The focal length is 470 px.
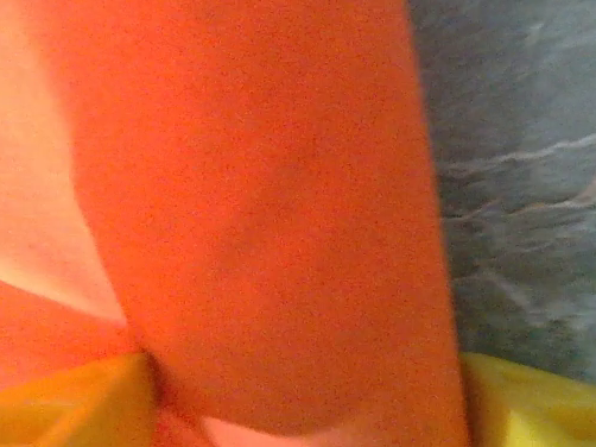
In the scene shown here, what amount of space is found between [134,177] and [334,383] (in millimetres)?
52

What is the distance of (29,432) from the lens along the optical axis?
7.4 cm

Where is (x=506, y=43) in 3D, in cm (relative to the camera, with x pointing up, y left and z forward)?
(2.9, -3.3, 7.2)

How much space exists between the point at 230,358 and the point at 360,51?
0.197 feet

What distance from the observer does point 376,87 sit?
0.072 meters

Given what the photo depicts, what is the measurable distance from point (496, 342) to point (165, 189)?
69mm

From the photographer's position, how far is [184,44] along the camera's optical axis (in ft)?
0.243

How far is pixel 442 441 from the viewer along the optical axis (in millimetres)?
86

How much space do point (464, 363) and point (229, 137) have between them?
0.196ft

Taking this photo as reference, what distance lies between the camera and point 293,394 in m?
0.088

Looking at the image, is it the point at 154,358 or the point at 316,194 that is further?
the point at 154,358

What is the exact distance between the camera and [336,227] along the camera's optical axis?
0.078m

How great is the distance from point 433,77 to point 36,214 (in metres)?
0.083

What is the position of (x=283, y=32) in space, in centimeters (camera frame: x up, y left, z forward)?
(3.0, 0.2, 7.1)

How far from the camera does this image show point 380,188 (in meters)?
0.076

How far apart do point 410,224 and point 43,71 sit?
0.231 feet

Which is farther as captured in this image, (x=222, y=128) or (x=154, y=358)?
(x=154, y=358)

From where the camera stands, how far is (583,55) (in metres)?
0.070

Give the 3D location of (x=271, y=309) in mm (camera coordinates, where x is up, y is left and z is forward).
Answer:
(-15, 5, 84)

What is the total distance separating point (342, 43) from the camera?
7.1 centimetres
